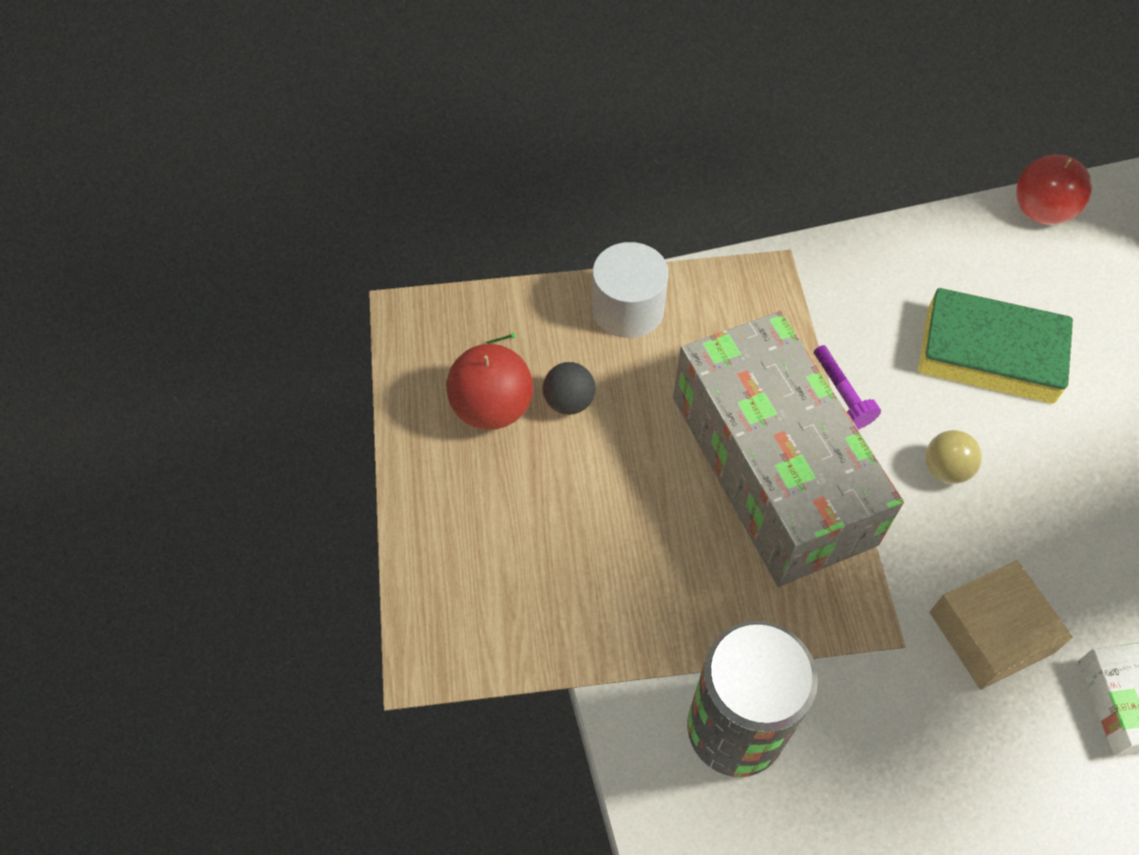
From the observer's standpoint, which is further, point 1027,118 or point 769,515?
point 1027,118

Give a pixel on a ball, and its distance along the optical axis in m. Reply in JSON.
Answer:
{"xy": [569, 388], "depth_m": 0.828}

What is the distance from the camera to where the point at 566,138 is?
89.98 inches

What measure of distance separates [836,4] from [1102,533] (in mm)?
2000

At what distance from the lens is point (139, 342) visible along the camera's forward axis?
2026mm

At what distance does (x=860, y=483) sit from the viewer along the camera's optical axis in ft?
2.445

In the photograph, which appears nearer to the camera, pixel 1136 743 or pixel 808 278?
pixel 1136 743

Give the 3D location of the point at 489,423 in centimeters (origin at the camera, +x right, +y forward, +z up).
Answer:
(-6.1, 82.0, 0.3)

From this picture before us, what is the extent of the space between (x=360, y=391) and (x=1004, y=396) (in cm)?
131.9

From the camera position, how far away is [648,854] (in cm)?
69.6

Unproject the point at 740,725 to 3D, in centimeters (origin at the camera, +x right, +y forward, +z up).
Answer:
(9.8, 61.9, -17.0)

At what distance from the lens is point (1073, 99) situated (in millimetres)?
2336

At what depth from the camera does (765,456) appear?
75.6 cm

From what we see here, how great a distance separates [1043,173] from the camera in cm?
92.2

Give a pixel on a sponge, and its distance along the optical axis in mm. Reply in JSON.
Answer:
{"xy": [997, 345], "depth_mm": 861}

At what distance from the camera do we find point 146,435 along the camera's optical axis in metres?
1.924

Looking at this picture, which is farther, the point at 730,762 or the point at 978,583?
the point at 978,583

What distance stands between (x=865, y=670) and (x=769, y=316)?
0.870 feet

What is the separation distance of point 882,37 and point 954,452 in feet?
6.276
